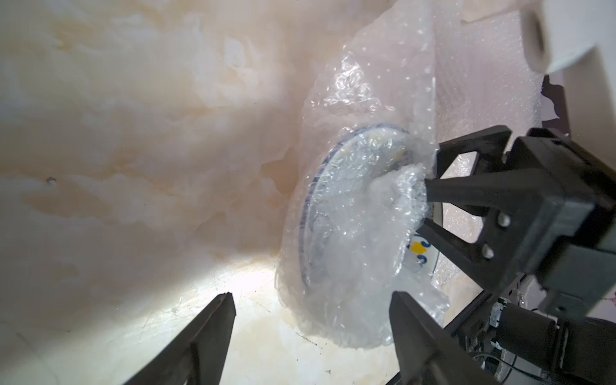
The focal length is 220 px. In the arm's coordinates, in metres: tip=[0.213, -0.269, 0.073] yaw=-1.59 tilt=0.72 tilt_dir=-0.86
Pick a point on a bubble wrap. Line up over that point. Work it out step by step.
Bubble wrap: at (358, 206)
Going straight down, the gripper lands at: (260, 265)
Offset right in the image ≈ 0.037 m
Offset up in the image ≈ 0.040 m
Image right, in the arm's axes = (cos(yaw), sin(yaw)) = (cos(-1.59), sin(-1.59)) = (-0.019, -1.000)
Image up, in the arm's axes = (-sin(yaw), cos(yaw)) = (1.000, -0.019)
Move = offset right * image right + offset up * image up = 0.037 * (-0.019, -1.000) + 0.040 * (1.000, -0.019) = (0.039, -0.038) m
Target = tip + move = (0.213, -0.269) + (0.039, -0.038) = (0.252, -0.307) m
Length of the move = sqrt(0.039^2 + (-0.038)^2) = 0.054 m
Lined up to begin with (within 0.02 m)? 0.054 >= 0.02, so no
